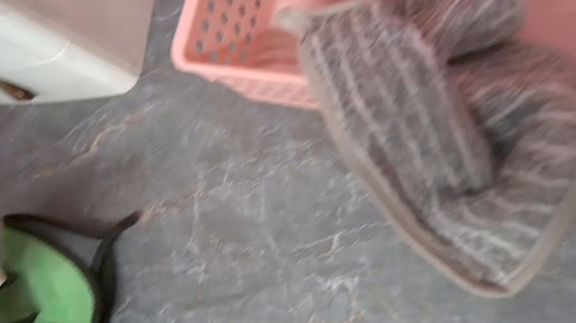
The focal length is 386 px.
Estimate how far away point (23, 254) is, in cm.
39.2
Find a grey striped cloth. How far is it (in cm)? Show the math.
Position in the image: (449, 123)
Edges: (364, 179), (540, 44)
Span in pixels = √((540 - 364)² + (179 - 44)²) = 222 px
Real span ≈ 11.1 cm
Distance = focal length × real span / span in pixels = 386 × 11.1 / 222 = 19.3 cm
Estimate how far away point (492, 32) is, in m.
0.21
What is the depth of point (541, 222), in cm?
17.1
